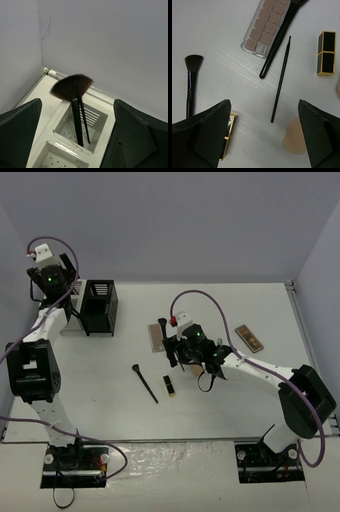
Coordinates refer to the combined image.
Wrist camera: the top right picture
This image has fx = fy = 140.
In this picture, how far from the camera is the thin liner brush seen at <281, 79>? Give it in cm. 24.6 centimeters
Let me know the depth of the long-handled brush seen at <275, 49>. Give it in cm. 24.5 centimeters
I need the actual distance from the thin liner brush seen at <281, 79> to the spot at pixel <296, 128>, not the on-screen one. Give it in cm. 8.7 centimeters
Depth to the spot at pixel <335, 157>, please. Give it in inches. 2.7 inches
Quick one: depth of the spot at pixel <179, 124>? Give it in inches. 3.3 inches
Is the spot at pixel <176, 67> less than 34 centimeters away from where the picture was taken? Yes
